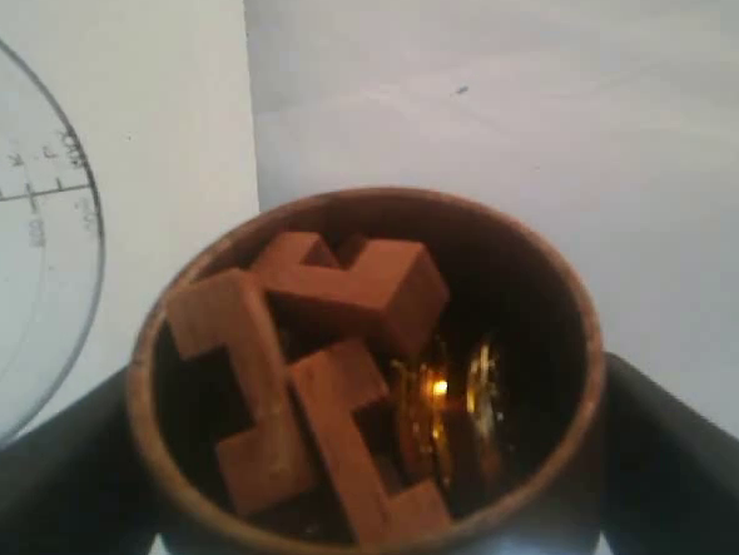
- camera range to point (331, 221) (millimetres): 115
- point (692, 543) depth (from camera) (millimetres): 82
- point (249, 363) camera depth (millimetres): 92
